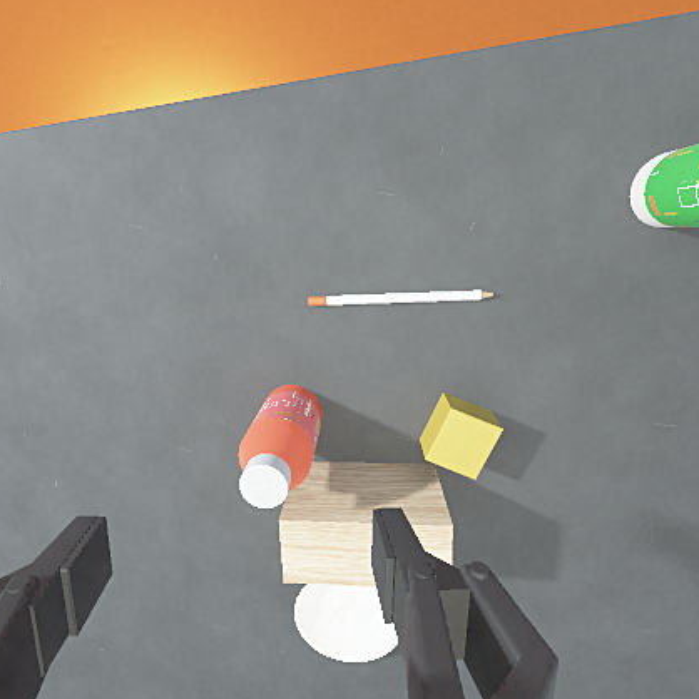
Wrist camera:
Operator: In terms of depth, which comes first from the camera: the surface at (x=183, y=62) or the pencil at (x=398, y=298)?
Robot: Going with the pencil at (x=398, y=298).
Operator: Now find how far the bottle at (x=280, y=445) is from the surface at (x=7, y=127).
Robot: Around 127.4 centimeters.
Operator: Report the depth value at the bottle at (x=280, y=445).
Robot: Approximately 26.5 centimeters.
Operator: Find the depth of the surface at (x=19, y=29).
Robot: Its depth is about 90.3 centimeters.
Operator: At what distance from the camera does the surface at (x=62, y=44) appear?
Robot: The camera is 91.1 centimeters from the surface at (x=62, y=44).
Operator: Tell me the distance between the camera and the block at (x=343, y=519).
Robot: 29.3 centimeters from the camera.
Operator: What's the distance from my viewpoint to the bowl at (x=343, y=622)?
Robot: The depth is 40.7 centimeters.
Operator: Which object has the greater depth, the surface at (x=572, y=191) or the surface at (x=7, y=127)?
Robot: That's the surface at (x=7, y=127).
